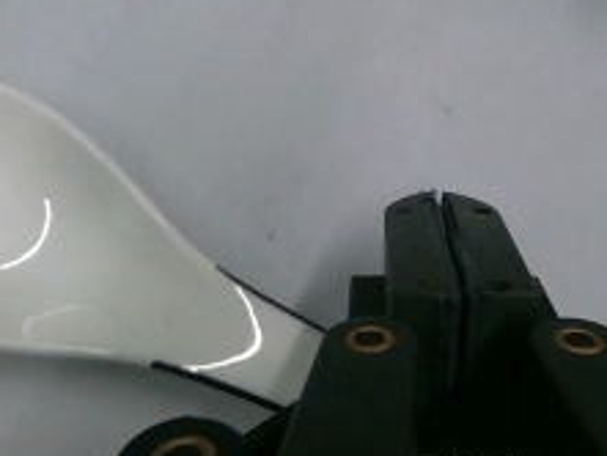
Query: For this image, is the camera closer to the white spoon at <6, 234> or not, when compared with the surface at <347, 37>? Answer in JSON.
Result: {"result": true}
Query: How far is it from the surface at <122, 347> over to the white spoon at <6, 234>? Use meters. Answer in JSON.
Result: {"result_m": 0.029}
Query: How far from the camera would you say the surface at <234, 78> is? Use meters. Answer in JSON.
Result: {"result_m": 0.138}
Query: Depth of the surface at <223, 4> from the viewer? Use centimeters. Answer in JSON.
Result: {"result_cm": 14.7}
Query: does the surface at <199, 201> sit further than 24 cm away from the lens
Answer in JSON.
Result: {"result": false}
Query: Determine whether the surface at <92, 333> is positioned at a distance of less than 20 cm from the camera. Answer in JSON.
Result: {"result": true}
